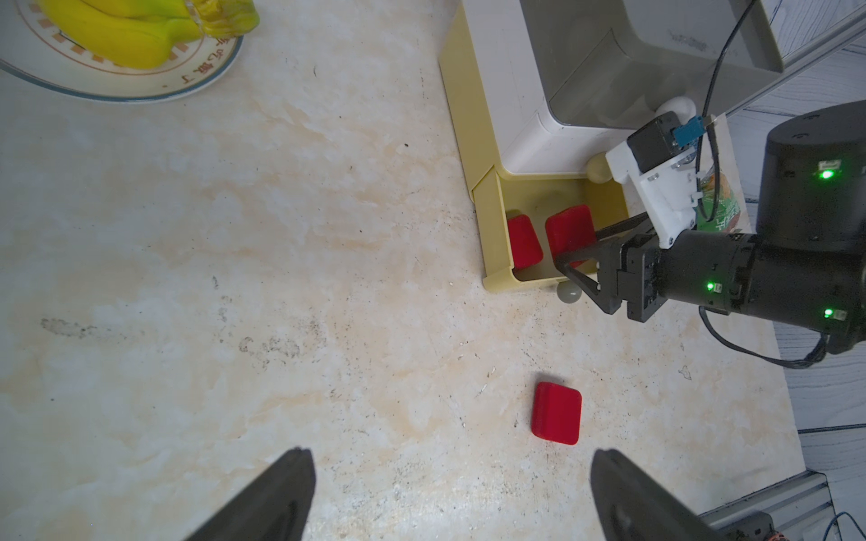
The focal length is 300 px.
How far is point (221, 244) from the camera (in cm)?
26.3
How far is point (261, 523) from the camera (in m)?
0.07
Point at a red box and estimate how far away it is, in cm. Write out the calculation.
Position in the image: (557, 401)
Opposite edges: (532, 410), (580, 416)
Span in the image = √((580 - 532)² + (416 - 410)²) = 48 px
Physical span ≈ 5.5 cm
Distance = focal length · physical span / span in the image = 300 · 5.5 / 48 = 34.4 cm
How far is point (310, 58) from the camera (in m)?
0.33
